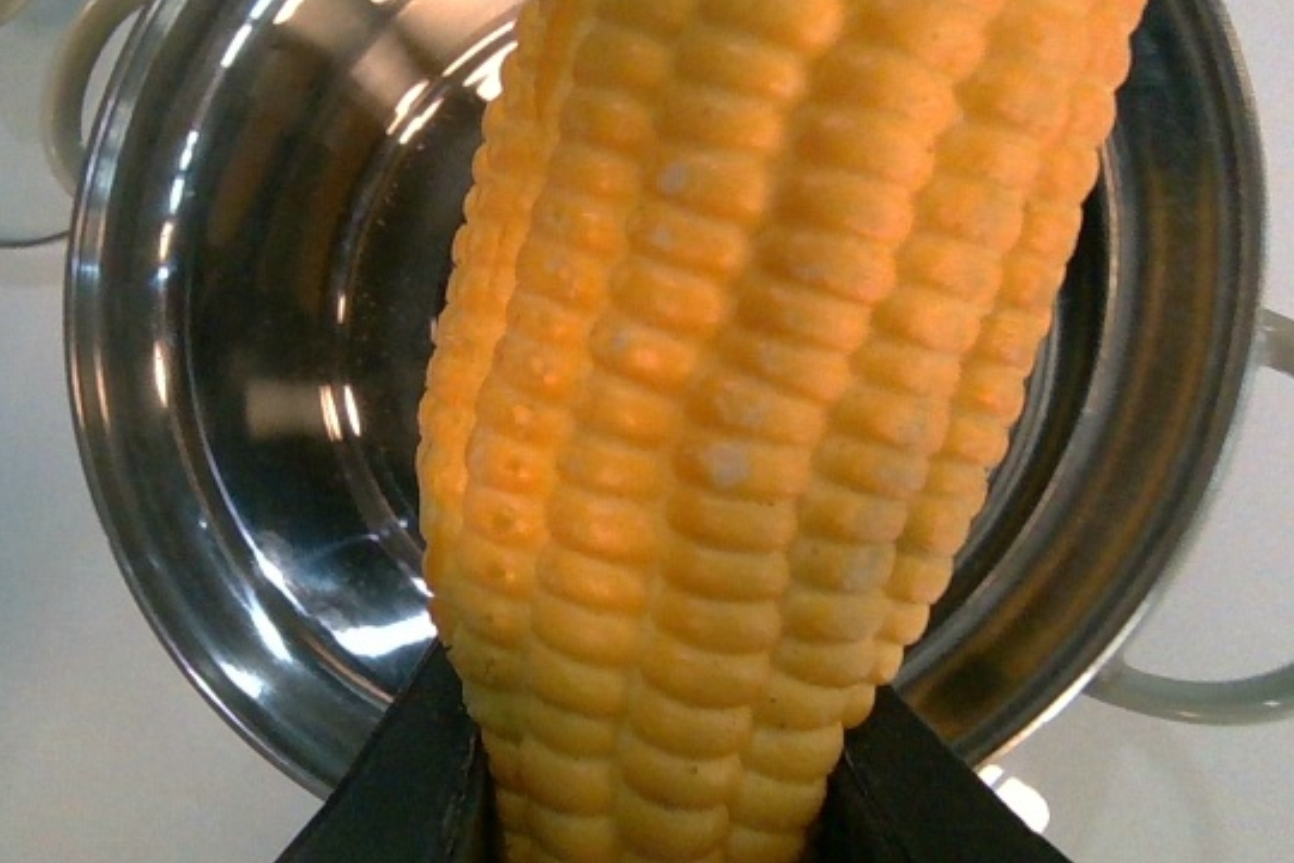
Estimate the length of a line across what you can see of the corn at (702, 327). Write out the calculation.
Real size: about 4.4 cm
Opposite edges: (455, 255), (1012, 418)
Size in pixels = sqrt((1012 - 455)^2 + (418 - 255)^2) = 580 px
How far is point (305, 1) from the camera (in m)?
0.233
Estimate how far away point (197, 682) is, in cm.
20.8
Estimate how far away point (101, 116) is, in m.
0.220
